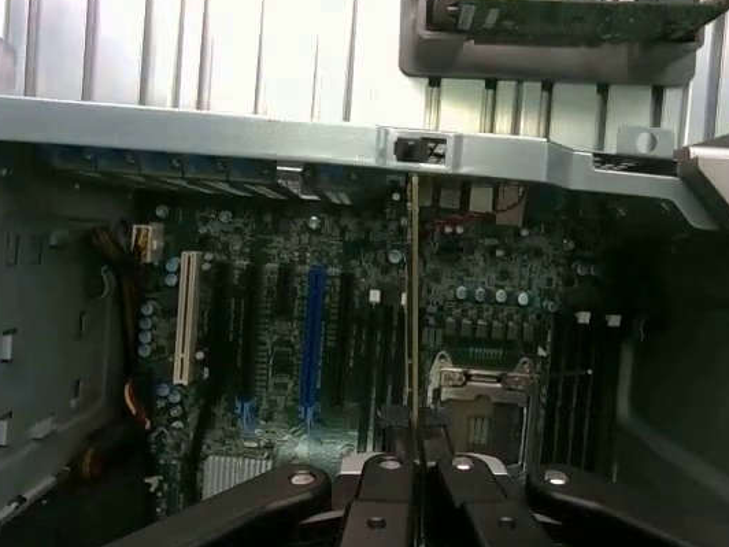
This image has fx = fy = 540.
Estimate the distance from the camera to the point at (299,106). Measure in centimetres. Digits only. 36.9
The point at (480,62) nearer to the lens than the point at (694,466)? no
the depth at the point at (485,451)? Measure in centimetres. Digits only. 36.1
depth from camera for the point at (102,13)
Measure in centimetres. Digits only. 36.8
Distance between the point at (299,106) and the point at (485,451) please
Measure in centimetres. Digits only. 26.6
